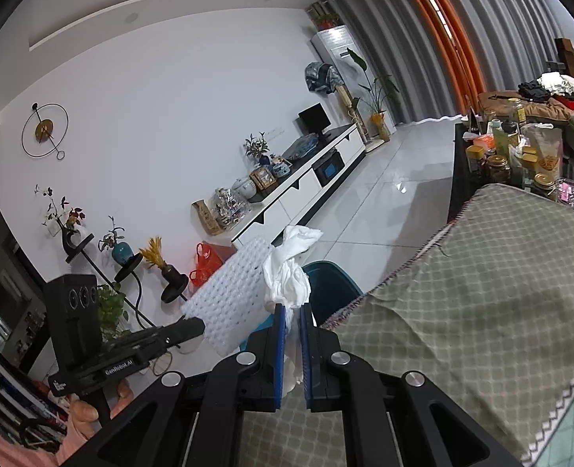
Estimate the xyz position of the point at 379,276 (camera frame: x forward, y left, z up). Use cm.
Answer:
(117.0, -47.6, -21.5)

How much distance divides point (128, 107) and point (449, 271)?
1937mm

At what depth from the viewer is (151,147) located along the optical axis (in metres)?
1.43

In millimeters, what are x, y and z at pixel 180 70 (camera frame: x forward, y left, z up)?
(1516, 867, 1345)

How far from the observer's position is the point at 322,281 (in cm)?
42.2

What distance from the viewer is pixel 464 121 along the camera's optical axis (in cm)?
110.2

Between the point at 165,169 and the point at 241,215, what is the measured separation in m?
0.65

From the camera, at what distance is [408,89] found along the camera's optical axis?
252.0cm

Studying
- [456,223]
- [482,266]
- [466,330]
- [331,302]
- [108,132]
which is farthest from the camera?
[108,132]

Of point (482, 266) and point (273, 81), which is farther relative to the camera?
point (273, 81)

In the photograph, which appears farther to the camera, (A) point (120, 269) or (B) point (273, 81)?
(B) point (273, 81)

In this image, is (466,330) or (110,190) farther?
(110,190)

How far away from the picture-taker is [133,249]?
4.424ft

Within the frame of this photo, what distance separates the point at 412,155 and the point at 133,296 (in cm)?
260.8

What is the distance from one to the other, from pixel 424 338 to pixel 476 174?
2.896 feet

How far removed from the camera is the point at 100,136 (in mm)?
1170

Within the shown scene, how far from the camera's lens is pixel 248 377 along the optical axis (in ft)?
0.24

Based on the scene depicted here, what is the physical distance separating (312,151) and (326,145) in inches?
6.16

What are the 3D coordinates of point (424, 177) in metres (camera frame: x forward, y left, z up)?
(1.654, -1.074, 0.451)

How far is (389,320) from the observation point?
182 mm

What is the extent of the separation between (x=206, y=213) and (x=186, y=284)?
520 millimetres

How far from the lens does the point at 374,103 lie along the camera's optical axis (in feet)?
8.64

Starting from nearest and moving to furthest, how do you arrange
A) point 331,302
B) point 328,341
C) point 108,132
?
point 328,341, point 331,302, point 108,132
